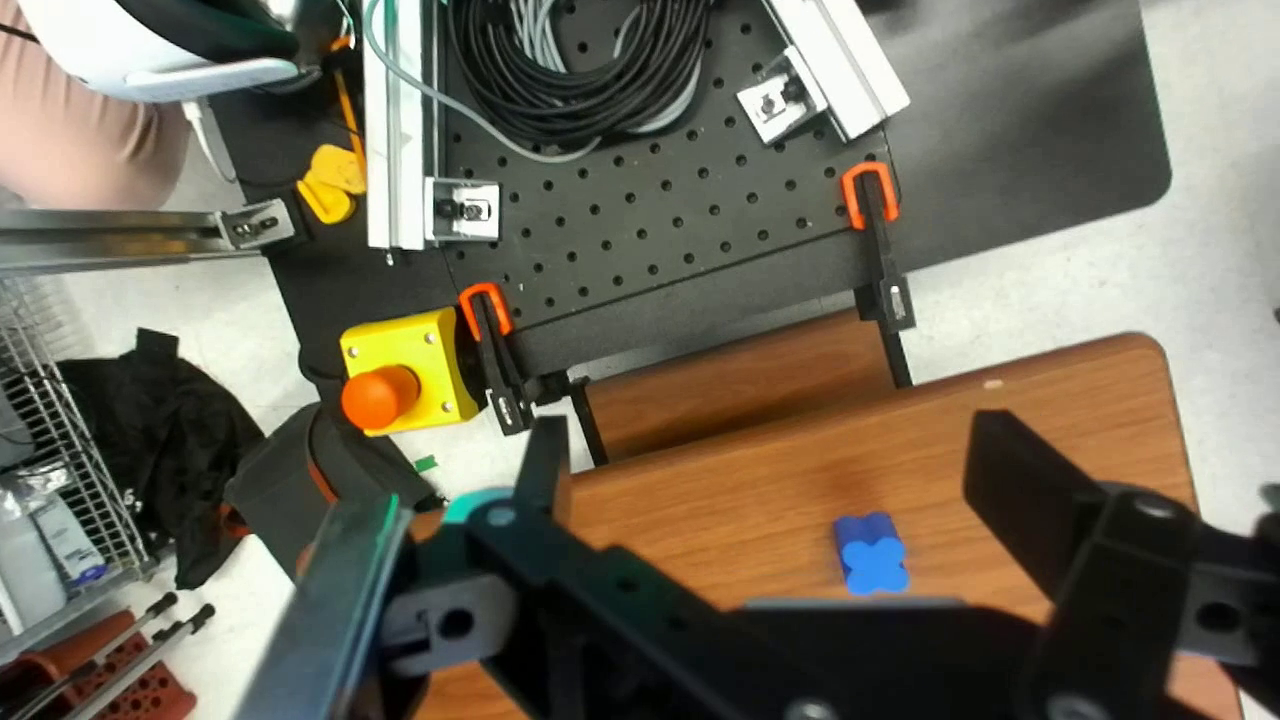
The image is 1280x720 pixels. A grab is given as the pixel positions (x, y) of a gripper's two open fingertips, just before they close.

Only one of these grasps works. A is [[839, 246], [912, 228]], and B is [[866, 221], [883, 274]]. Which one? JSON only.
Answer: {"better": "A", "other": "too_narrow"}

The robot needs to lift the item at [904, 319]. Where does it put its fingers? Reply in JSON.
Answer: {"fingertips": [[846, 256], [904, 239]]}

